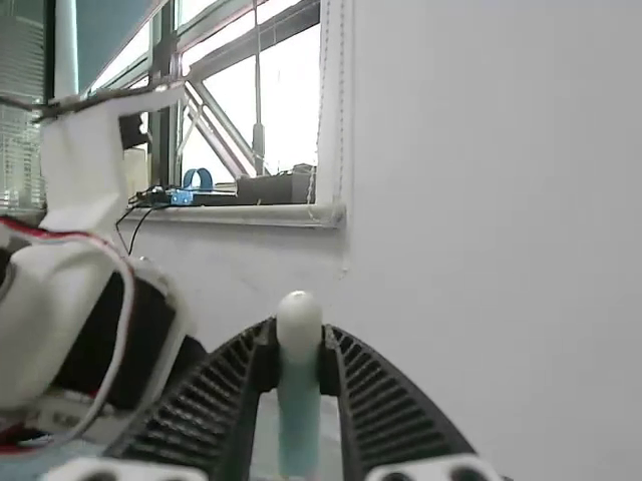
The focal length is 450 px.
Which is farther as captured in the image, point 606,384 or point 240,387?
point 606,384

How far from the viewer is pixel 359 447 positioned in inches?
3.26

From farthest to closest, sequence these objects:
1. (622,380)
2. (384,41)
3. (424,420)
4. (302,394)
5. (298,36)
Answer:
1. (298,36)
2. (384,41)
3. (622,380)
4. (302,394)
5. (424,420)

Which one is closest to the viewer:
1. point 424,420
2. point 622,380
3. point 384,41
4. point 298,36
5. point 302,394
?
point 424,420

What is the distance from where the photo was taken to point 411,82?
1.795 feet

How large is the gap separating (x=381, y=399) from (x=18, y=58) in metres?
2.890

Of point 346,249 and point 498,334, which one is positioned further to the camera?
point 346,249

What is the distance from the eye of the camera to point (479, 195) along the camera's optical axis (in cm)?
48.1

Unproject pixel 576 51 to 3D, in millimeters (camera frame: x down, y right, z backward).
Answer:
(-170, 222, -407)

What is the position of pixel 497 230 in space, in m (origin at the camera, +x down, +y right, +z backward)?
(-0.010, 0.173, -0.467)

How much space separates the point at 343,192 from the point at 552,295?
31.3cm

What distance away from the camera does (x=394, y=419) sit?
89mm

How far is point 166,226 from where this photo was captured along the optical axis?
1.117 m

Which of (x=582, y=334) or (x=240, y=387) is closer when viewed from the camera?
(x=240, y=387)

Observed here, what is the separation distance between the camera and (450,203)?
0.508 m

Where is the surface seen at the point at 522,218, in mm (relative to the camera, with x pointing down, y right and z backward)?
(-22, 190, -447)

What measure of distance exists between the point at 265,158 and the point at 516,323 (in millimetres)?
795

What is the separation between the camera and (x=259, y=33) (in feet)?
3.763

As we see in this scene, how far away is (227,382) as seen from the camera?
0.098 metres

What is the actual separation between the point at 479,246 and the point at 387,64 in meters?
0.262

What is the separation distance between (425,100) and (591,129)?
0.189 metres

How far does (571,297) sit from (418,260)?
174mm

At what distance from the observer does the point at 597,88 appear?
1.295 feet
